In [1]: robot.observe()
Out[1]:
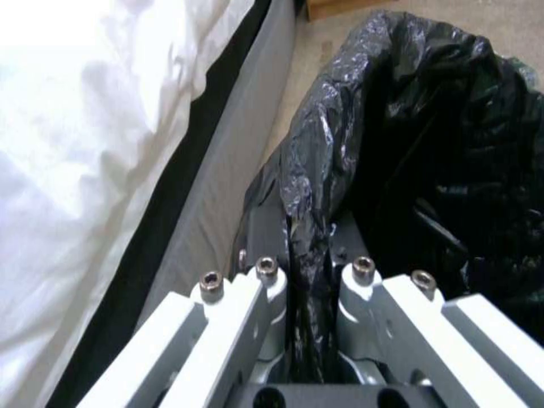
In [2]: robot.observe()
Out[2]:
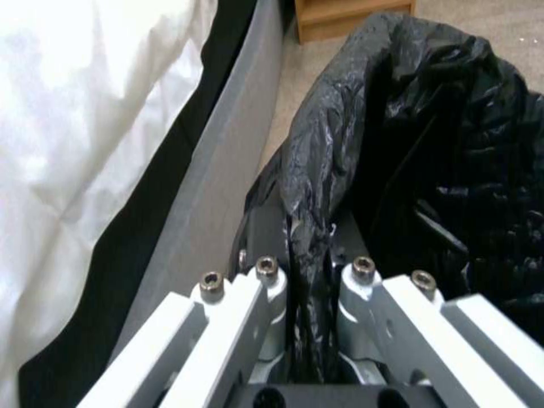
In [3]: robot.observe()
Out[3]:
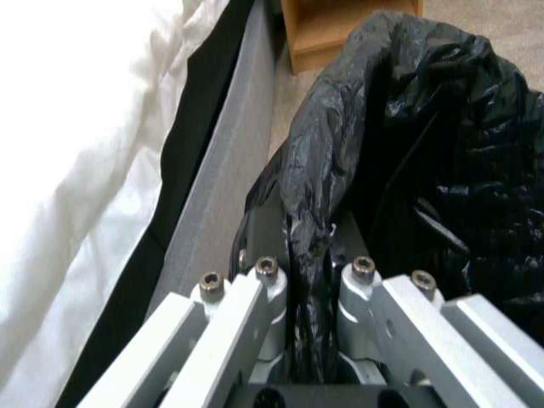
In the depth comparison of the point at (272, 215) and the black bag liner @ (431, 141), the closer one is the point at (272, 215).
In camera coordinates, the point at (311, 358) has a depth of 10 cm.
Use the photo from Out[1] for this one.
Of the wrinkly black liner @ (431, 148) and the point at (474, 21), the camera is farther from the point at (474, 21).
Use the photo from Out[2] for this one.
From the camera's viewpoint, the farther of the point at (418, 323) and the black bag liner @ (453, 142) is the black bag liner @ (453, 142).
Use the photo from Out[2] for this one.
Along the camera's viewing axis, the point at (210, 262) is 53 cm out.
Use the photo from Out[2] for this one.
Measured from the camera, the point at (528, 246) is 18 cm away.
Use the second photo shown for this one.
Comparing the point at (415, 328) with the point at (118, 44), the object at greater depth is the point at (118, 44).
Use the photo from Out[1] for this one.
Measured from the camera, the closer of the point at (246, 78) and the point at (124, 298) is the point at (124, 298).
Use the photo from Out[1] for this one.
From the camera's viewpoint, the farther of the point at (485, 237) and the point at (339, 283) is the point at (485, 237).
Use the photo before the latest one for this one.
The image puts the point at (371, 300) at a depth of 9 cm.
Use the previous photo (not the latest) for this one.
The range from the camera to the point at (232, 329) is 8 cm.
